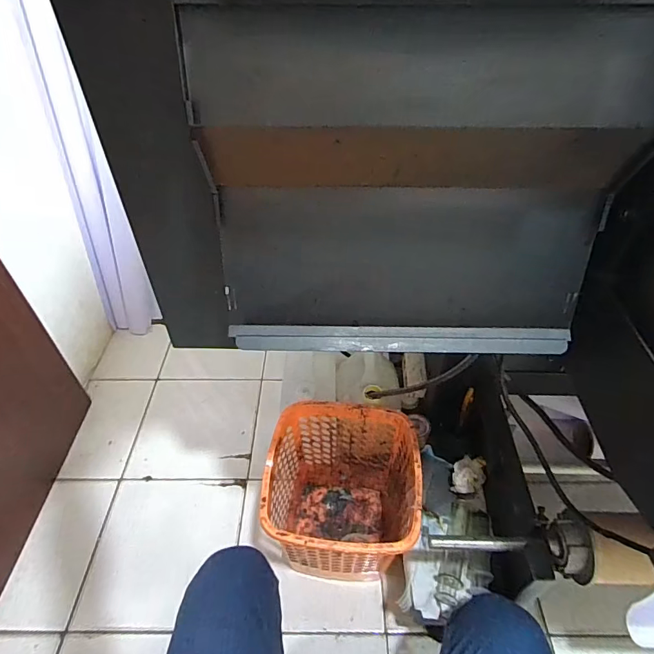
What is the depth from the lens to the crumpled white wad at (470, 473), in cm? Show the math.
Opposite edges: (466, 455), (466, 495)
True size across the line of sight ~ 7.7 cm
Size in pixels = 495 - 455 = 40 px
Focal length ~ 430 px
Depth = focal length * true size / size in pixels = 430 * 7.7 / 40 = 82.8 cm
